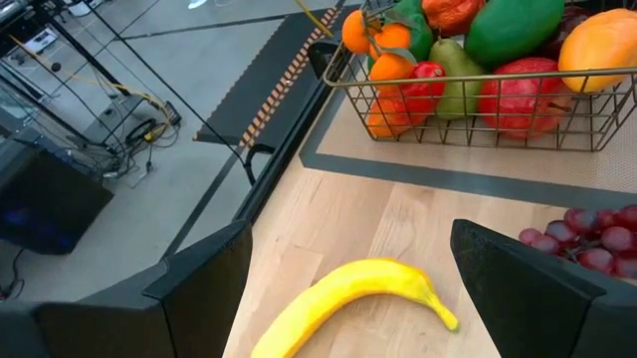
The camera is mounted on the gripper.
How much does the wrist need to advance for the fingertips to be even with the banana at [370, 276]? No need to be exact.
I'd say 6 inches.
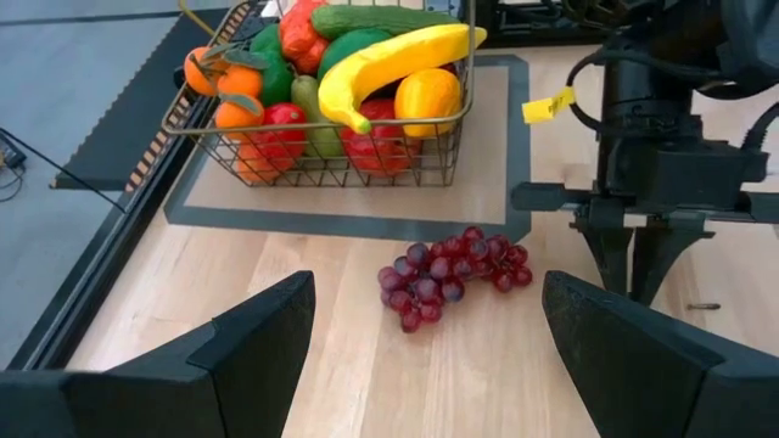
How much does the wrist need to advance for the fingertips to be even with the cucumber at [345, 20]? No need to be exact.
I'd say 13 inches.
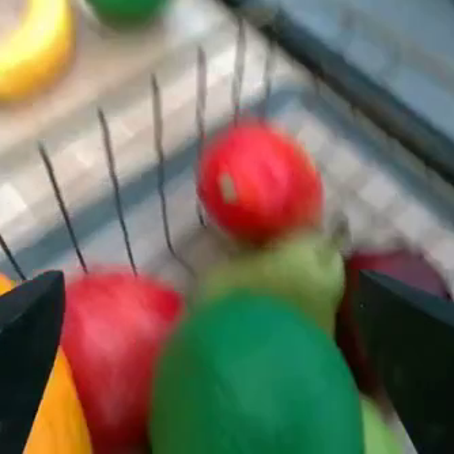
How much does the wrist need to advance for the fingertips to be even with the red apple at [400, 263]? No need to be exact.
I'd say 4 inches.
